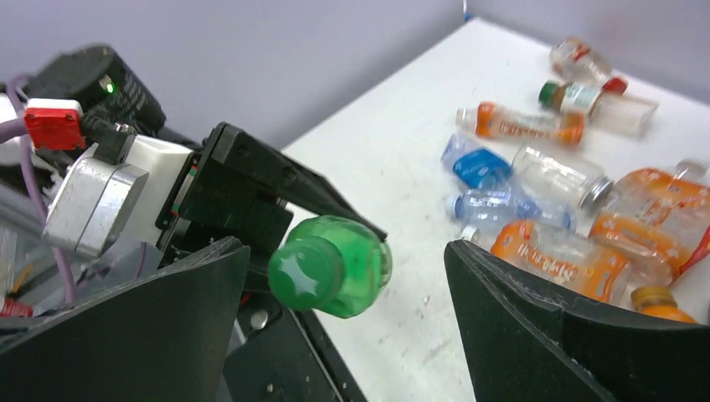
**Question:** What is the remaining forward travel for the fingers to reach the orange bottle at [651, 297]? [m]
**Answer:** Something like 0.098 metres.

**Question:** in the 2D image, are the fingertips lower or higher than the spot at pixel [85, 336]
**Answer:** The fingertips are higher in the 2D image.

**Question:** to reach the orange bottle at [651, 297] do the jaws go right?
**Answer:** Yes.

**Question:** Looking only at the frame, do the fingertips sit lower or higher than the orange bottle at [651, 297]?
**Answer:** The fingertips are higher in the frame.

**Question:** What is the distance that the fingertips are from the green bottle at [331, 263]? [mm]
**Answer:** 11 millimetres, roughly.

